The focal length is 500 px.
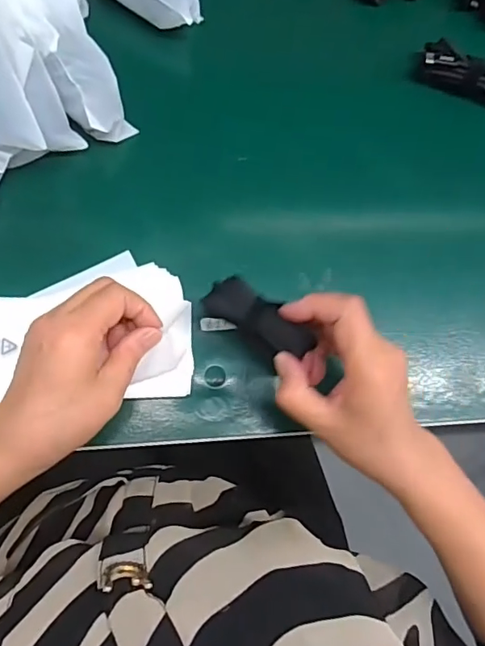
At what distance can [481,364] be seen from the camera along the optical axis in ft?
1.31

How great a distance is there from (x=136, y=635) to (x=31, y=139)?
0.30 m

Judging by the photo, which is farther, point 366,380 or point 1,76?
point 1,76

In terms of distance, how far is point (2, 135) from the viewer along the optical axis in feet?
1.11

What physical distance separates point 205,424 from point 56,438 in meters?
0.12

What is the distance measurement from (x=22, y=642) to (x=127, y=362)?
15.4 centimetres

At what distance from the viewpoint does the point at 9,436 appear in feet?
0.93

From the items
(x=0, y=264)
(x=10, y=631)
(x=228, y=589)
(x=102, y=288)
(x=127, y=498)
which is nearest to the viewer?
(x=10, y=631)

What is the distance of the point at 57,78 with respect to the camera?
0.38m

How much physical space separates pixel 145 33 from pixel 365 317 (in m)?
0.33

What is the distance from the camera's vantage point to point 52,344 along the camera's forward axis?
0.28 m

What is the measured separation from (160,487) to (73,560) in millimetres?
118

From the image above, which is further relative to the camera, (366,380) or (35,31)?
(35,31)

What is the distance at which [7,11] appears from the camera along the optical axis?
14.27 inches

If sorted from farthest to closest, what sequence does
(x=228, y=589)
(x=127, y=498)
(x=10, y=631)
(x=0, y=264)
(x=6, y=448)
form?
(x=0, y=264) → (x=127, y=498) → (x=6, y=448) → (x=228, y=589) → (x=10, y=631)

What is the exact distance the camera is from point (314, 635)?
22.6cm

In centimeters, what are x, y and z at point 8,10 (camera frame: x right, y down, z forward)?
(-16.7, -22.2, 36.3)

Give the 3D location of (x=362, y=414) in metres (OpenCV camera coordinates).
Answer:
(0.071, 0.054, 0.297)

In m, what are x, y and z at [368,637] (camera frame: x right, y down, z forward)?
(0.061, 0.154, 0.243)

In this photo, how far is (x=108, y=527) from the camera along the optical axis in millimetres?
348

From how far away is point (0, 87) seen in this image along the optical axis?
334 mm

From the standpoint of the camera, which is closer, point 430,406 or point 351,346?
point 351,346
